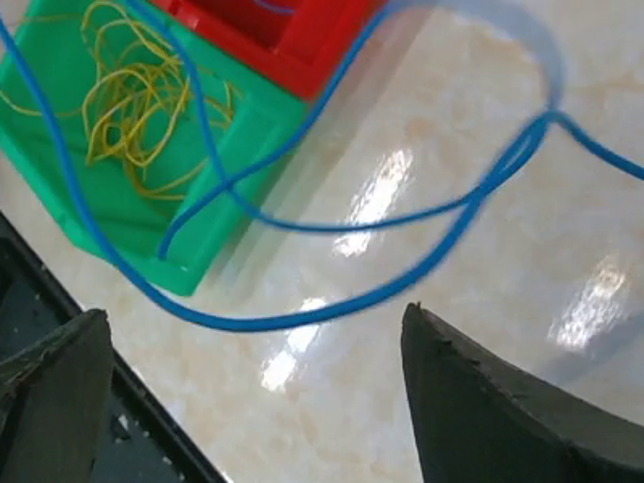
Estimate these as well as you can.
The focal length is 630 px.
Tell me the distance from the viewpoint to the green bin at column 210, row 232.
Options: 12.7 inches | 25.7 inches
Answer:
12.7 inches
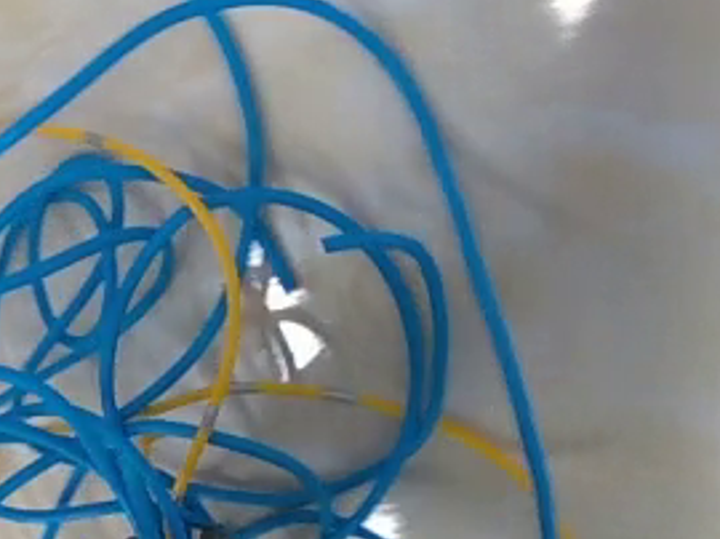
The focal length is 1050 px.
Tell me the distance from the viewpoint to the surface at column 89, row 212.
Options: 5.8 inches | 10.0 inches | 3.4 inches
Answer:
5.8 inches
